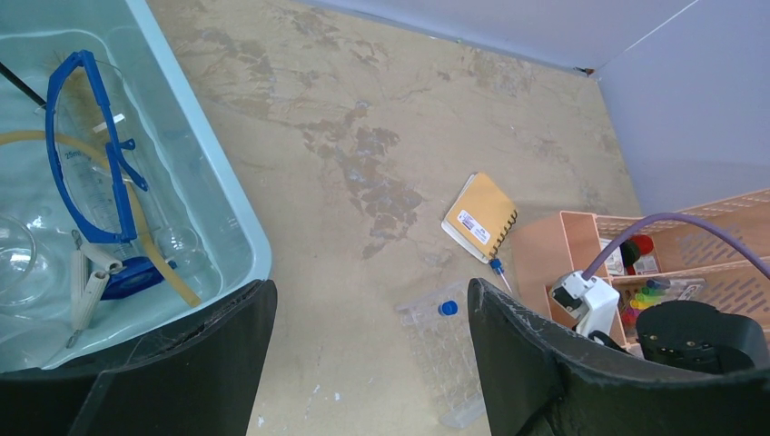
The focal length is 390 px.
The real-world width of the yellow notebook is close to 8.3 cm.
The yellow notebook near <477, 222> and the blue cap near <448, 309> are 12.1 cm apart.
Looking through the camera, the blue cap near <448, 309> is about 45.1 cm away.
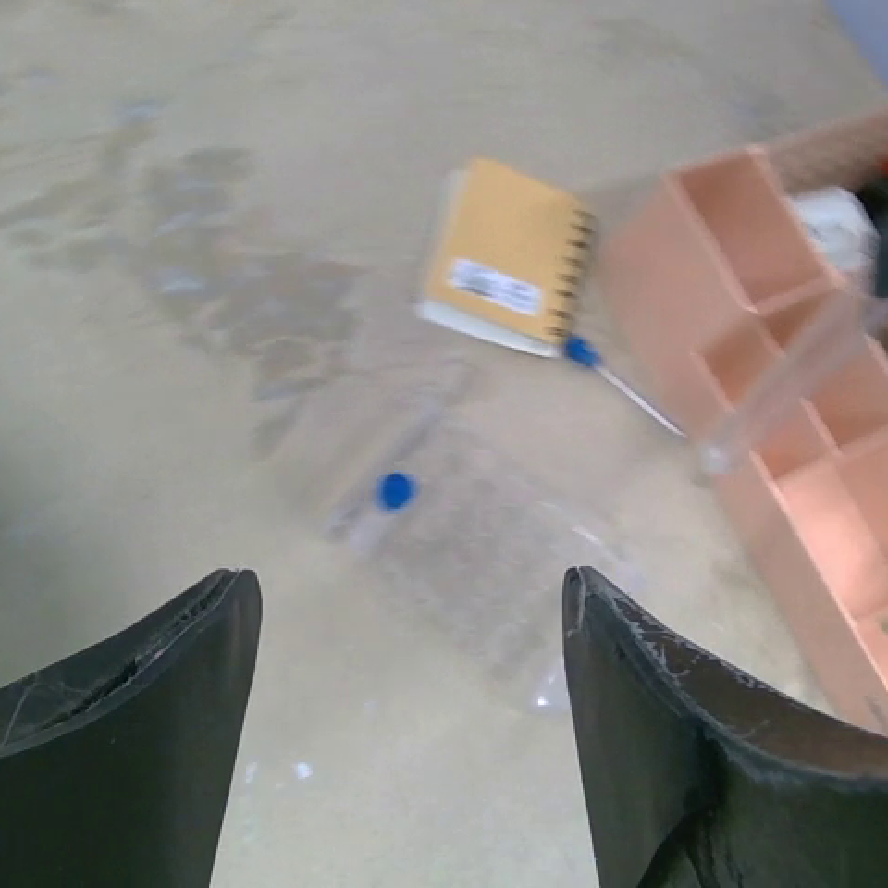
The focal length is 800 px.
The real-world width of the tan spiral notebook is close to 8.4 cm.
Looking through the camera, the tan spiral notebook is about 44.9 cm away.
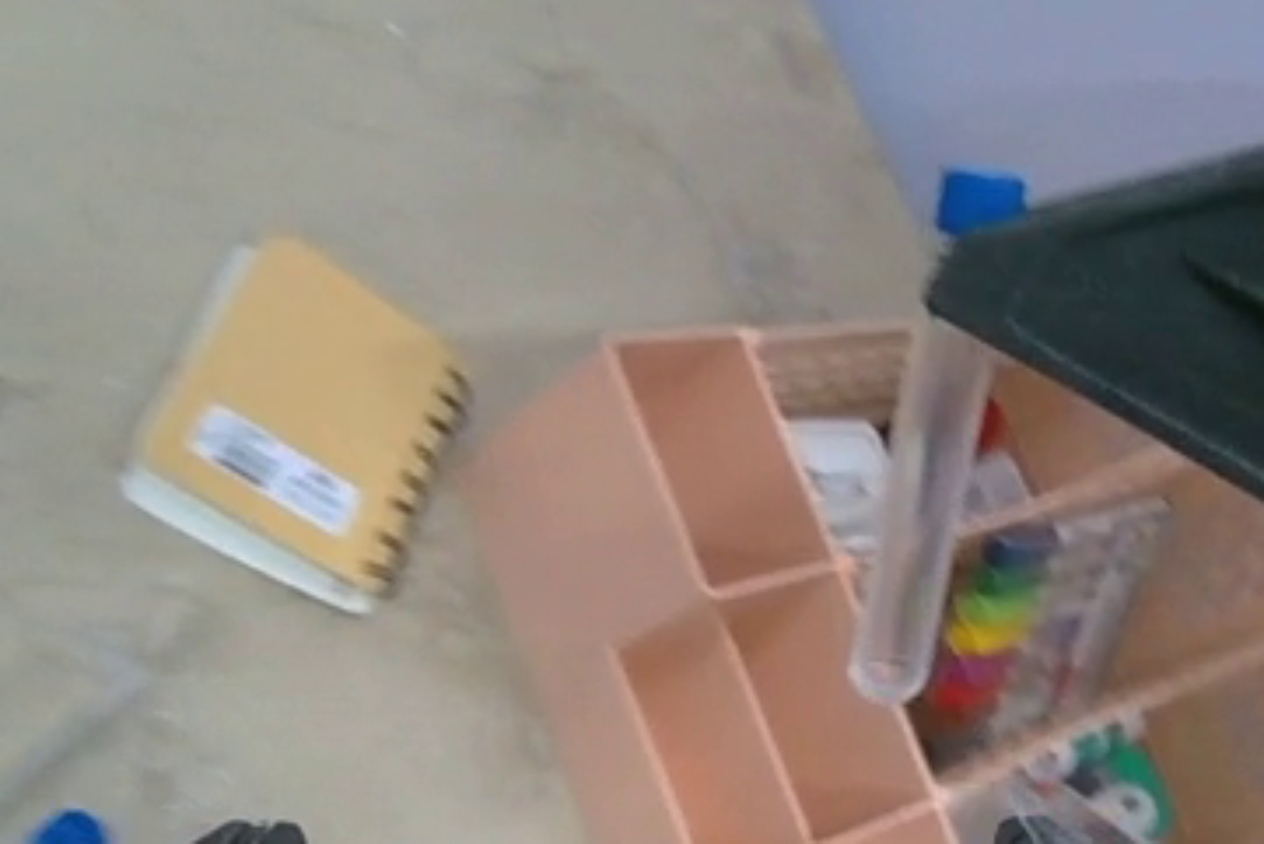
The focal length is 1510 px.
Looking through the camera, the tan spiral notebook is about 45.1 cm away.
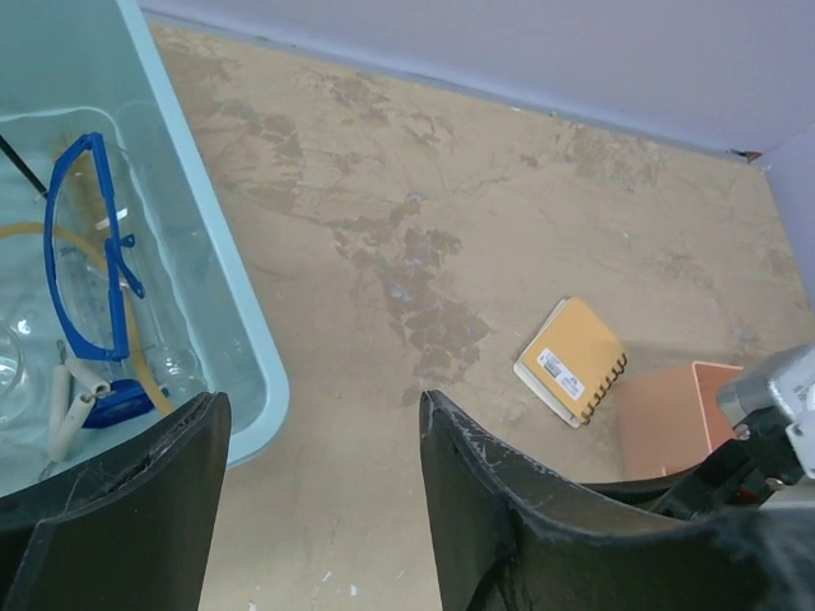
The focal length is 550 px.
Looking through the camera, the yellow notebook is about 50.1 cm away.
